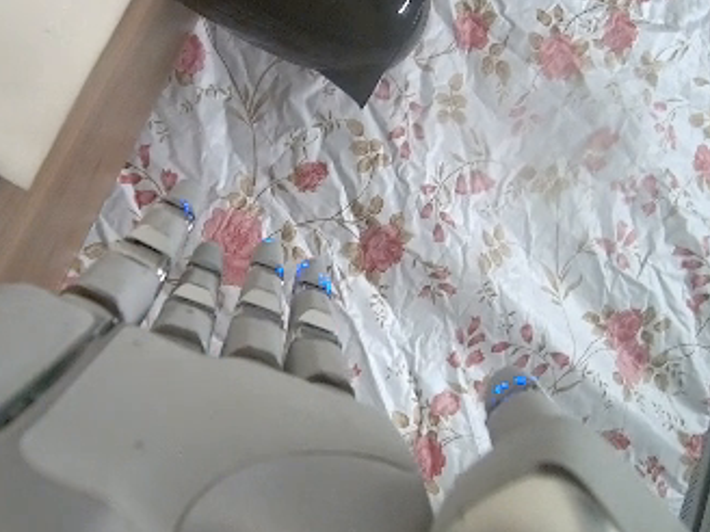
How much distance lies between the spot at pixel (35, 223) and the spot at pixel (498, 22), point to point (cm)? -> 57.7
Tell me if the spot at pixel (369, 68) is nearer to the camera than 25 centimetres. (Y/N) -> N
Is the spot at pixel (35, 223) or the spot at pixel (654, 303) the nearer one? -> spot at pixel (35, 223)
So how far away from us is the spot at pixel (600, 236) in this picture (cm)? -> 69.0
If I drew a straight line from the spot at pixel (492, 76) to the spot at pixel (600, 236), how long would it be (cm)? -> 24.5
